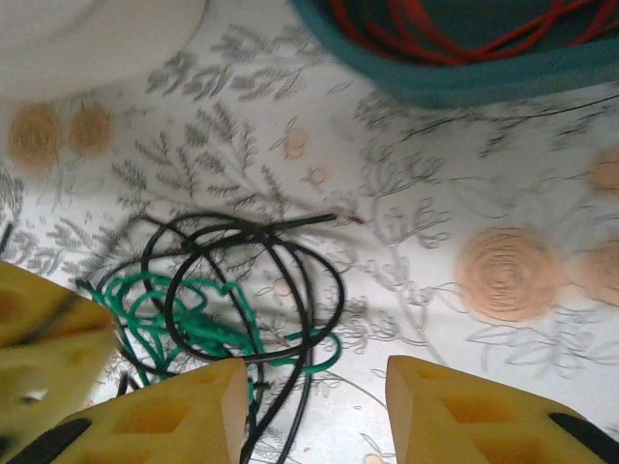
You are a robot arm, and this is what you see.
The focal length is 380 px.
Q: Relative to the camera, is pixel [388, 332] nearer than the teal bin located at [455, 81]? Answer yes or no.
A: no
